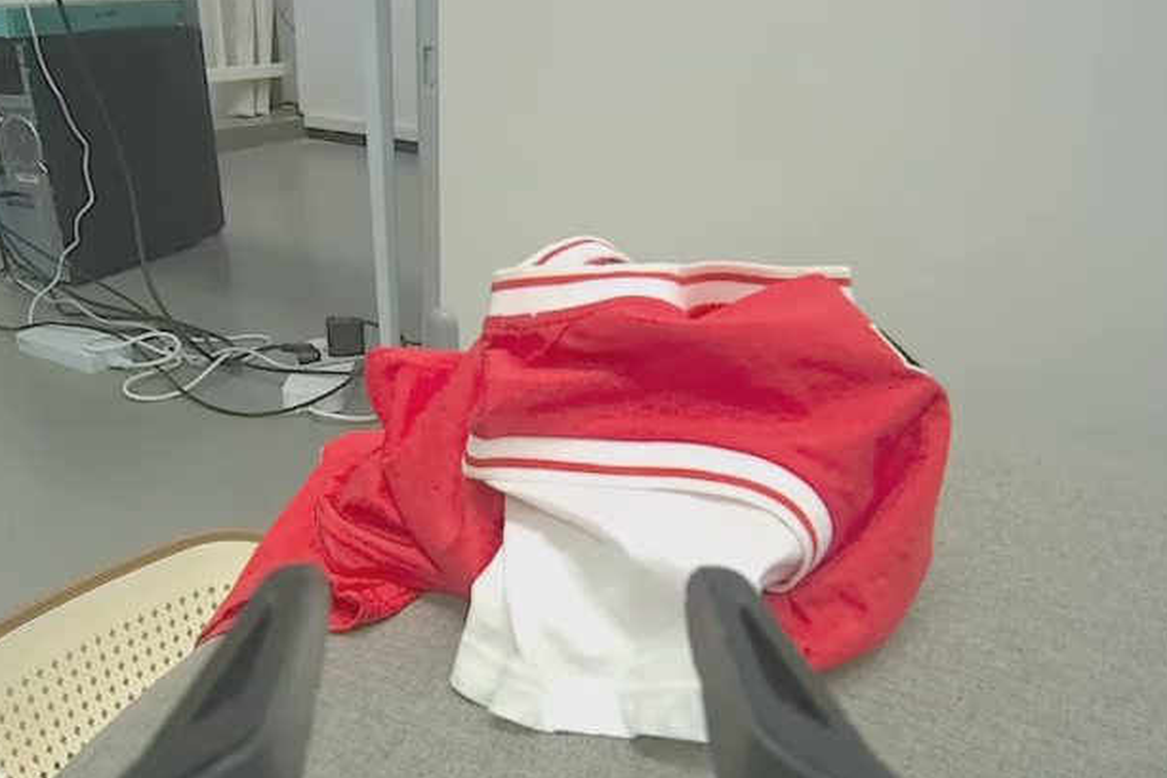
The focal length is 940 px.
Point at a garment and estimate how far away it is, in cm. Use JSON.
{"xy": [677, 426], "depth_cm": 31.3}
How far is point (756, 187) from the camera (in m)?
0.83
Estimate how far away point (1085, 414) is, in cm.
76.1
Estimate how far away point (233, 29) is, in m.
3.11
